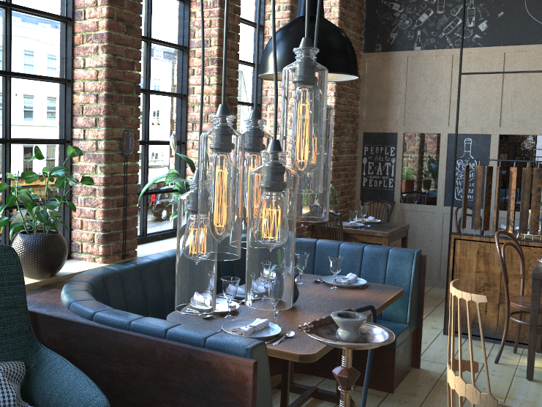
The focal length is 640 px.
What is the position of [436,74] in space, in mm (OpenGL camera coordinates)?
(1723, 1364, -7064)

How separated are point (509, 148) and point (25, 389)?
5.64m

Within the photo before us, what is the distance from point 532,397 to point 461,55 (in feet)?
8.38

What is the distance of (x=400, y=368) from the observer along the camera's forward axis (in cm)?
428

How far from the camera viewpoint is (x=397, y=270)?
4437 millimetres

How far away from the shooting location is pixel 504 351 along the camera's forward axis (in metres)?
5.12

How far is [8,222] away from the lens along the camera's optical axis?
10.2ft

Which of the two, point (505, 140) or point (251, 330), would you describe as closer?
point (251, 330)

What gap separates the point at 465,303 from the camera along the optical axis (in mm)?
5380

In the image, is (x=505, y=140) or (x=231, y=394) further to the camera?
(x=505, y=140)

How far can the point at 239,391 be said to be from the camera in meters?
2.22

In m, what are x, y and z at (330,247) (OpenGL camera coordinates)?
(0.41, -0.31, -4.65)

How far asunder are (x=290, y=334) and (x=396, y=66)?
4.92m

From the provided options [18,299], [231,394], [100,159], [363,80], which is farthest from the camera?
[363,80]

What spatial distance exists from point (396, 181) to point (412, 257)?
299 centimetres

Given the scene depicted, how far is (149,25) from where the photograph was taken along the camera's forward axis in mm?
4182

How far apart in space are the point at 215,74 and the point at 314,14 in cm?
135

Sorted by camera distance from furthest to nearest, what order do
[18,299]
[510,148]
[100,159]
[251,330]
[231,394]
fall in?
1. [510,148]
2. [100,159]
3. [251,330]
4. [18,299]
5. [231,394]

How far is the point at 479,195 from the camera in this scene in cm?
529

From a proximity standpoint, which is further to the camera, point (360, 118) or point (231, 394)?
point (360, 118)

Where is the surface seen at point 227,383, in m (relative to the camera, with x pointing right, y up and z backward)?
(-0.15, -0.62, -2.24)

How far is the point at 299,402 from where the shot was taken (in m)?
3.72

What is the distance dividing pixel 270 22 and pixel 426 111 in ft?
7.59
